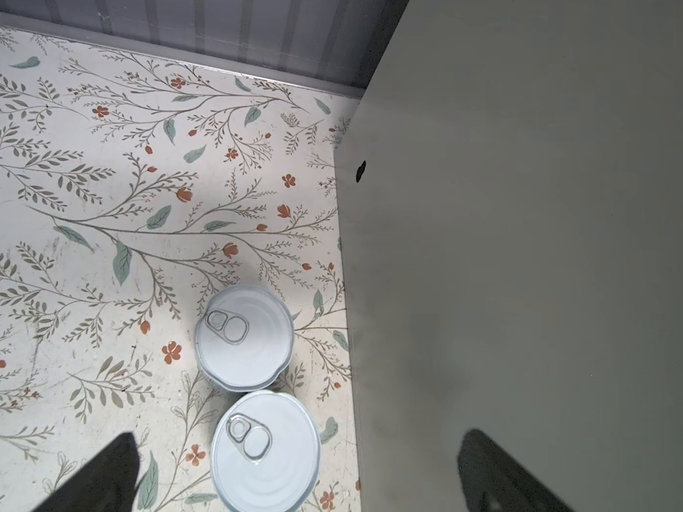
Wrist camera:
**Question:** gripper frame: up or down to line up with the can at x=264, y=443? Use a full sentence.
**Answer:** In the end effector's frame, pointing straight at the can at x=264, y=443 requires the gripper to move down.

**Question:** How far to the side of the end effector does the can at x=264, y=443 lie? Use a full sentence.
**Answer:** The horizontal offset in the image from the tool tip to the can at x=264, y=443 is 2.1 cm left.

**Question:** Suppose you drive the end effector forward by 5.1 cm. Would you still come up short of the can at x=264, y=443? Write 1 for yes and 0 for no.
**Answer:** 1

